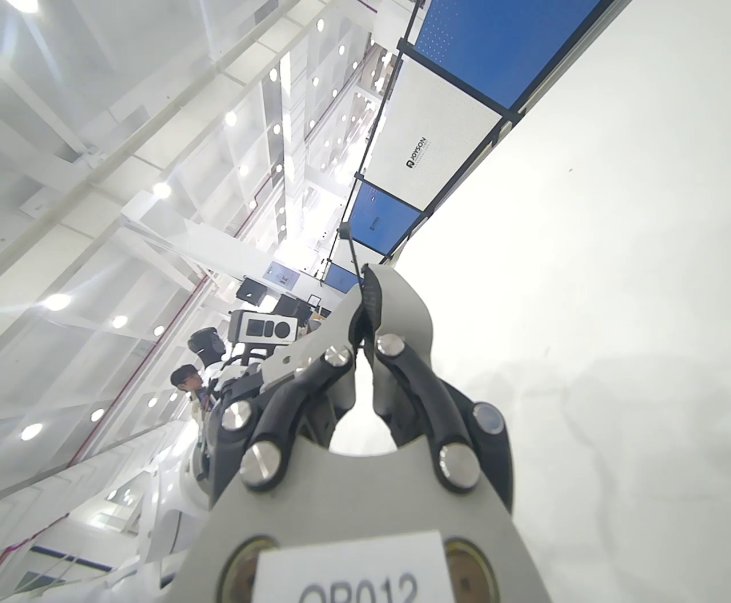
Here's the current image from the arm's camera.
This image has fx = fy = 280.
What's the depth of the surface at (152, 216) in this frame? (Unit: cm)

480.4 centimetres

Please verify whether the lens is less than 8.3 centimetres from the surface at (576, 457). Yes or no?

no

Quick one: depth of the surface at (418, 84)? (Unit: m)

2.117 metres

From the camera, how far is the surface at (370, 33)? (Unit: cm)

813.1 centimetres

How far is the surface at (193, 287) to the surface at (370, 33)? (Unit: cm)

950.8 centimetres

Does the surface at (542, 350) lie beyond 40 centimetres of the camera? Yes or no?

no

